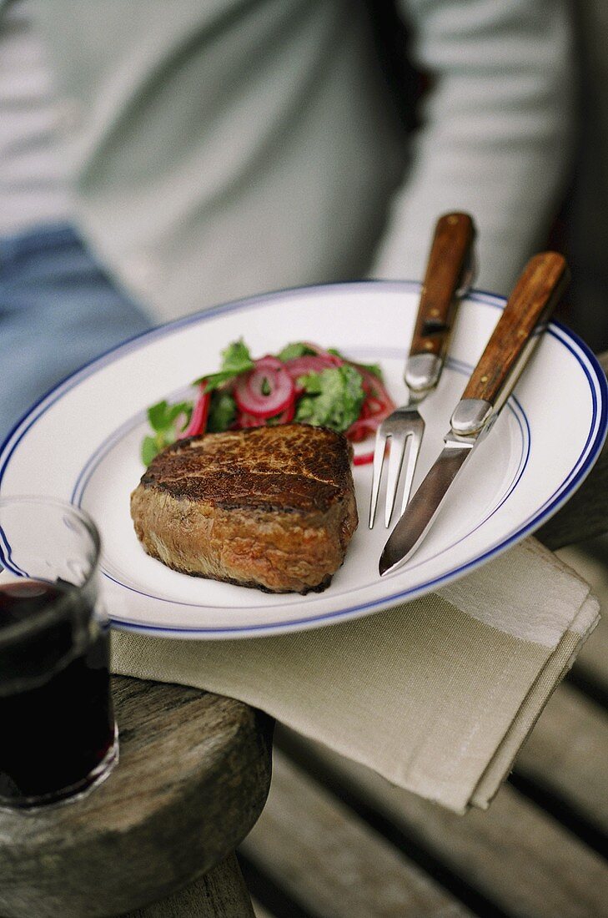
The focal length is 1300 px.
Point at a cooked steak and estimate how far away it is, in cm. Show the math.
Location: (250, 506)
Edge pixels: (131, 508), (355, 505)
Span in the image = √((355 − 131)² + (508 − 505)²) = 224 px
Physical span ≈ 9.0 cm
Distance = focal length × physical span / span in the image = 1300 × 9.0 / 224 = 52.2 cm
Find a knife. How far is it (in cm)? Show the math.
Location: (484, 397)
Edge pixels: (381, 574), (558, 254)
Span in the image = √((558 − 381)² + (574 − 254)²) = 366 px
Physical span ≈ 15.8 cm
Distance = focal length × physical span / span in the image = 1300 × 15.8 / 366 = 56.1 cm
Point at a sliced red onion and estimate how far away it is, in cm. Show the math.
Location: (257, 393)
Edge pixels: (235, 398), (293, 384)
Span in the image = √((293 − 235)² + (398 − 384)²) = 60 px
Physical span ≈ 2.8 cm
Distance = focal length × physical span / span in the image = 1300 × 2.8 / 60 = 60.7 cm
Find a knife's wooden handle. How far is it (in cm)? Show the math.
Location: (519, 325)
Edge pixels: (480, 398), (558, 254)
Span in the image = √((558 − 480)² + (398 − 254)²) = 164 px
Physical span ≈ 7.4 cm
Distance = focal length × physical span / span in the image = 1300 × 7.4 / 164 = 58.7 cm
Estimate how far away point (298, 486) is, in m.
0.516
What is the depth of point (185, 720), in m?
0.477
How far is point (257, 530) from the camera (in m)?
0.505
